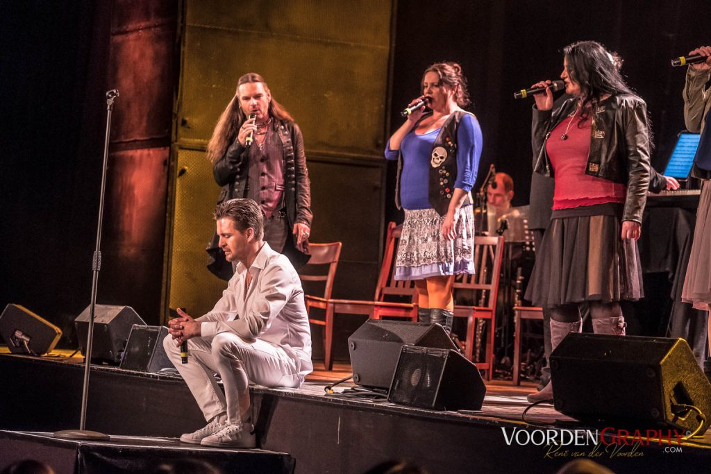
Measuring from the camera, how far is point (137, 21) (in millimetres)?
12148

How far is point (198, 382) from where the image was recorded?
7297mm

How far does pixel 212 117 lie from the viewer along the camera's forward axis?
11.5 meters

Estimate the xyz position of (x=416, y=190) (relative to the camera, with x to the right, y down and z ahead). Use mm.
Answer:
(285, -218, 8047)

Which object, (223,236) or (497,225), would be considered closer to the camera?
(223,236)

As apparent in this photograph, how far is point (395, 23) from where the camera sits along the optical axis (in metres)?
12.3

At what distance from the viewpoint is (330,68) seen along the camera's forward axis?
1207 centimetres

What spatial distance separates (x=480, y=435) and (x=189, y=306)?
19.8ft

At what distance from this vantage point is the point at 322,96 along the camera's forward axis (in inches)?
474

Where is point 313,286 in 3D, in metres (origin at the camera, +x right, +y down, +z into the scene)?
(-0.29, 0.35, 12.01)

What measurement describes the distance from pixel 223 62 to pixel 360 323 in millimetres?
2112

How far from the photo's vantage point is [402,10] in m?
14.0

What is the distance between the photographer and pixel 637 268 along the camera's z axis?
681 cm

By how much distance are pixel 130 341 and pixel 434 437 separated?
3.52 metres

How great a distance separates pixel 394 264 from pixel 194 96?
2093mm

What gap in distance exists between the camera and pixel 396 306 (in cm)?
1052

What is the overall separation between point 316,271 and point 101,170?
72.3 inches

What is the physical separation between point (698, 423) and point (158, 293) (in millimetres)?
6926

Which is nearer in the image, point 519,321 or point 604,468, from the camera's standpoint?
point 604,468

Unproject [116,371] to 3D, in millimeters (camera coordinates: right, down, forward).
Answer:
(-1228, 694, 8828)

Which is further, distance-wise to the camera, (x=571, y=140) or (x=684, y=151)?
(x=684, y=151)

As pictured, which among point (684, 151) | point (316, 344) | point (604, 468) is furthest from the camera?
point (316, 344)

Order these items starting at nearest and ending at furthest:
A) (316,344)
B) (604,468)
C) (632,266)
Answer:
1. (604,468)
2. (632,266)
3. (316,344)
